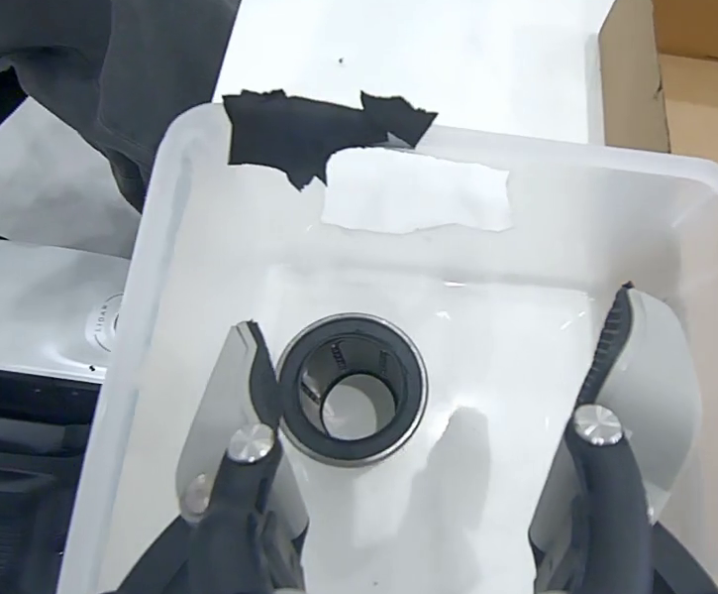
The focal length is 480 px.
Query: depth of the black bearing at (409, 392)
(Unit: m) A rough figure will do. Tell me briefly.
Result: The estimated depth of the black bearing at (409, 392) from the camera is 0.16 m.
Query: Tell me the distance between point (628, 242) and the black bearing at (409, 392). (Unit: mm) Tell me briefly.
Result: The distance from point (628, 242) to the black bearing at (409, 392) is 121 mm.
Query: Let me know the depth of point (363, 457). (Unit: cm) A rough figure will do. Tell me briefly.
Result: The camera sees point (363, 457) at a depth of 15 cm.
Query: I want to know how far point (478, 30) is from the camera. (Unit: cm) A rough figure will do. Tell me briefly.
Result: From where the picture was taken, point (478, 30) is about 30 cm away.
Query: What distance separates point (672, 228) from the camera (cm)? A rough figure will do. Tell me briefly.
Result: The camera is separated from point (672, 228) by 17 cm.
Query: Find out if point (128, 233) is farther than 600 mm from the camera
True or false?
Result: true
